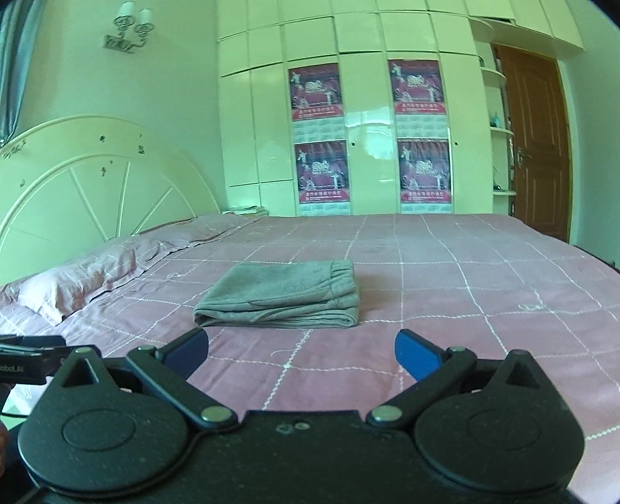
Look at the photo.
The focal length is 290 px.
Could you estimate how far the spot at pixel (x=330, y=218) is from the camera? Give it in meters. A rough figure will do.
About 1.5 m.

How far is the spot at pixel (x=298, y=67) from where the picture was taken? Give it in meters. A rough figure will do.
About 1.8 m.

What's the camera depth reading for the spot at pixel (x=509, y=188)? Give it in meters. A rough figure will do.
About 2.0 m.

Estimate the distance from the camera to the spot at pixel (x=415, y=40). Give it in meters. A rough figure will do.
About 1.5 m.

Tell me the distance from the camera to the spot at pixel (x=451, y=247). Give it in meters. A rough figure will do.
About 0.8 m.

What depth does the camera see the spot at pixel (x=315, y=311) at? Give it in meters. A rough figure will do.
About 0.5 m.

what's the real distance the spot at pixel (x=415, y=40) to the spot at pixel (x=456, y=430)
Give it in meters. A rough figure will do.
About 2.3 m.

